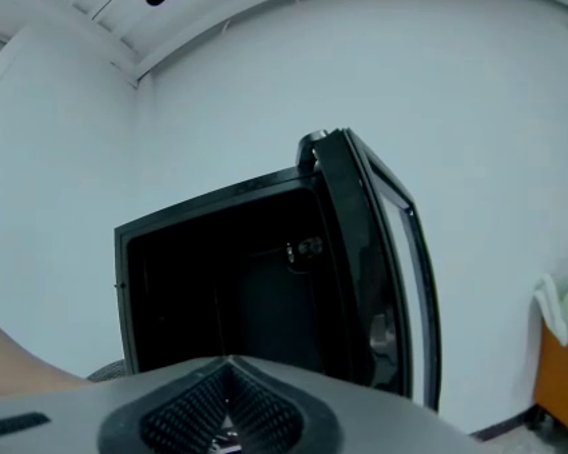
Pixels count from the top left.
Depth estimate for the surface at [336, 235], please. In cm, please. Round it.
That's 23 centimetres.
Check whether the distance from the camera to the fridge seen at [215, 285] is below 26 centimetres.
no
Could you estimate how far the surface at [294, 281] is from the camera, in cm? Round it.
Maybe 52 centimetres.
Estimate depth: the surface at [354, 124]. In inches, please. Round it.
The surface at [354, 124] sits about 34 inches away.
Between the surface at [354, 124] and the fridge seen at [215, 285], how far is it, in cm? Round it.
It comes to 87 centimetres.
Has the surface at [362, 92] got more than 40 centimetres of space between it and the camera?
yes
